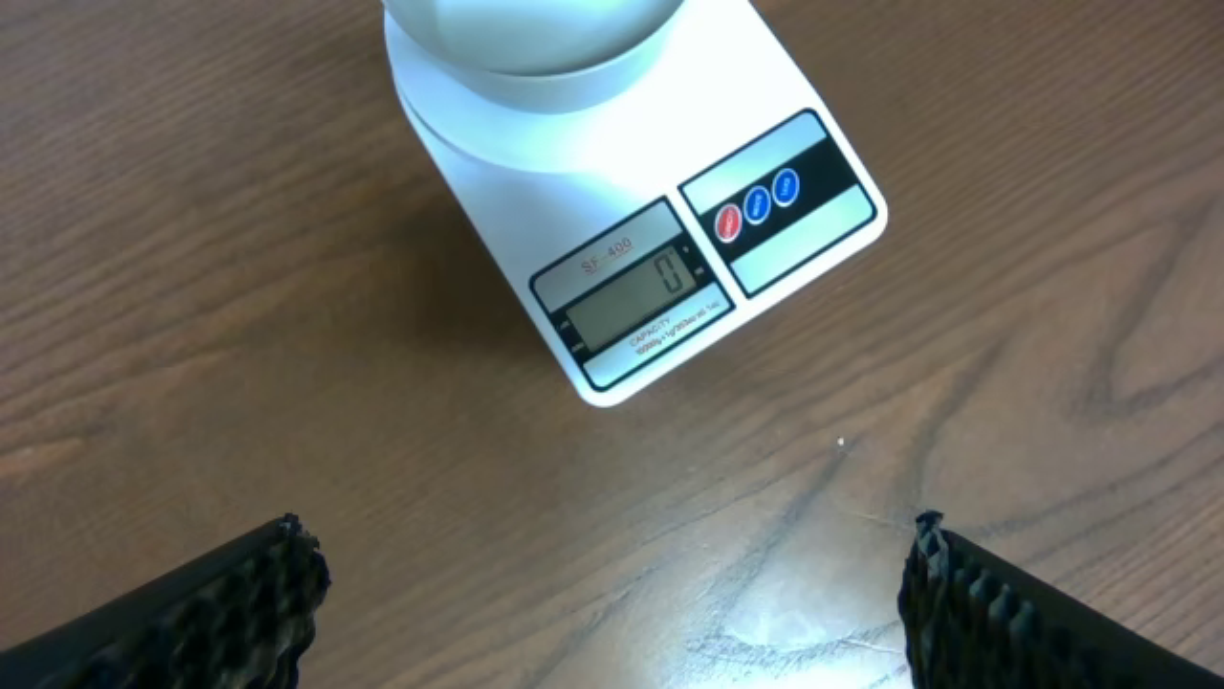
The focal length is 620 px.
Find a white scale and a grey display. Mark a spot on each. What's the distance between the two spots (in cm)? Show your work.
White scale: at (664, 203), depth ≈ 25.6 cm
Grey display: at (647, 288), depth ≈ 25.5 cm
Gap across the image ≈ 3.6 cm
Depth gap = 25.6 − 25.5 = 0.1 cm
Straight-line distance = √(gap across the image² + depth gap²) = √(3.6² + 0.1²) = 3.6 cm
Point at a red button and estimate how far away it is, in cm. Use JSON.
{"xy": [729, 222], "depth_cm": 25.7}
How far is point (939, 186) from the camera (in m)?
0.28
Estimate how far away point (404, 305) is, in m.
0.28
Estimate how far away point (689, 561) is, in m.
0.26
